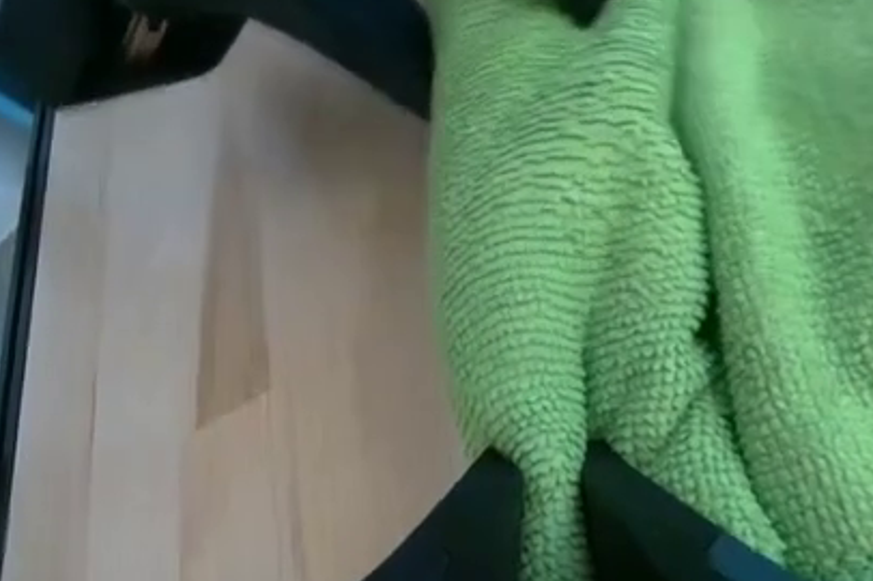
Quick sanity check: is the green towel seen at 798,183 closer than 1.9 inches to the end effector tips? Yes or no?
no
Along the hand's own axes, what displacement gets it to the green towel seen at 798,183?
right by 1.6 inches / up by 1.7 inches / forward by 0.6 inches
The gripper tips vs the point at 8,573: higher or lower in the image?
higher
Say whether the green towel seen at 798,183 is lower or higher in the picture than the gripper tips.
higher
